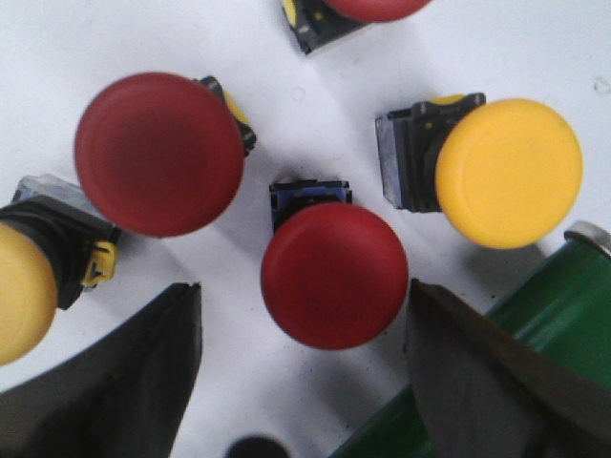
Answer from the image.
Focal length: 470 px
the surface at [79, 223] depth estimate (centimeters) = 15.0
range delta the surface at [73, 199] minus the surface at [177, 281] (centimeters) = -2.6
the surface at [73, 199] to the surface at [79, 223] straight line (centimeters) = 1.9
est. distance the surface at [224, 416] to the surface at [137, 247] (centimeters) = 8.3
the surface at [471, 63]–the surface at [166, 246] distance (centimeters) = 14.2
